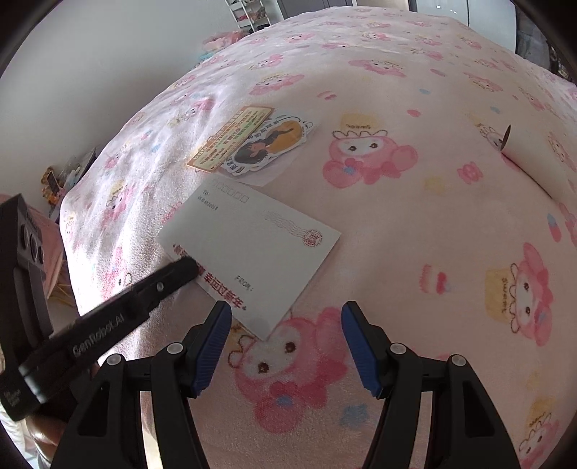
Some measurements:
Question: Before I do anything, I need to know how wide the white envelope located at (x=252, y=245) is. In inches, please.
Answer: about 3.4 inches

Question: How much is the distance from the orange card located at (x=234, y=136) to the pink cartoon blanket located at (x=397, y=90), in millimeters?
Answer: about 213 millimeters

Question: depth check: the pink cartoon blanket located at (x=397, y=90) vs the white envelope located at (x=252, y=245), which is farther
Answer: the pink cartoon blanket

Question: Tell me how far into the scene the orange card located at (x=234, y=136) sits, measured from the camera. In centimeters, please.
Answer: about 22.0 centimeters

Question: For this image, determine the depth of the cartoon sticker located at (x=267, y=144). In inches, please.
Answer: about 7.9 inches

